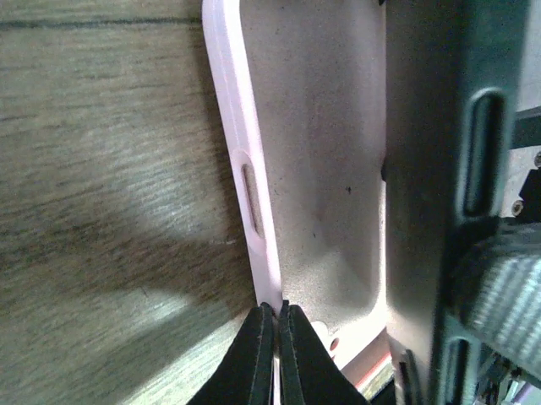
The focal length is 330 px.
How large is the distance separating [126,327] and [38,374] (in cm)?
1.9

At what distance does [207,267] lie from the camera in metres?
0.093

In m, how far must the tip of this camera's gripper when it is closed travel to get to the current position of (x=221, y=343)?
0.020

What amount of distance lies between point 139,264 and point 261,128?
0.161 ft

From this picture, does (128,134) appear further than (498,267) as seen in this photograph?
Yes

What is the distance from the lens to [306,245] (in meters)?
0.116

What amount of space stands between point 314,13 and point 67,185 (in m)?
0.080

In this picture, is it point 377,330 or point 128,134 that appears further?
point 377,330

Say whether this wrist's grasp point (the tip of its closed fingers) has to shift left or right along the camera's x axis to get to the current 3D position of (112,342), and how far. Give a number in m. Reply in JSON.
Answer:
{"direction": "left", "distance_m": 0.041}

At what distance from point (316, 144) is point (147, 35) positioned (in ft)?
0.196

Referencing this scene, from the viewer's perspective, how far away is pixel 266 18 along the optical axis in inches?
3.40

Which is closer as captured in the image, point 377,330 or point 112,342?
point 112,342

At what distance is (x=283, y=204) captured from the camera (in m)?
0.107

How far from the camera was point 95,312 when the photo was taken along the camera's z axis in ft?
0.252

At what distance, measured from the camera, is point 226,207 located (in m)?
0.092

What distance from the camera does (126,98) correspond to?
0.232 ft

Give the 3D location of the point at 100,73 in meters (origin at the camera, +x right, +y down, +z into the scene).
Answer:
(-0.035, -0.027, 0.067)

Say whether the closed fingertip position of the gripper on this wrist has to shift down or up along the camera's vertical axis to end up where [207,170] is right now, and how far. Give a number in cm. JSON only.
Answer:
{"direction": "up", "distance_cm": 4.4}

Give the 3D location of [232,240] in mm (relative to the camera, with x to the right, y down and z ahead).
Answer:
(-12, 10, 96)

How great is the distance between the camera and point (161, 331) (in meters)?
0.089

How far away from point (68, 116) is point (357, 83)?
3.53 inches

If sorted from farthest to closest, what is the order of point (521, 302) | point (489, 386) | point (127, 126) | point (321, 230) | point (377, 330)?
point (489, 386), point (377, 330), point (321, 230), point (127, 126), point (521, 302)

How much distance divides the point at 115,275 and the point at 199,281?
2.2 cm

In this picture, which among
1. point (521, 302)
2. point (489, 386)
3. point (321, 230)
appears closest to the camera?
point (521, 302)

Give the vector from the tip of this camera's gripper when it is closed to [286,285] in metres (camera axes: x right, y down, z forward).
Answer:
(0.004, -0.007, 0.018)

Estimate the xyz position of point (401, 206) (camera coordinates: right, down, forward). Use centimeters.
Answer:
(2.5, 0.0, 6.4)

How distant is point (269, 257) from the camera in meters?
0.091
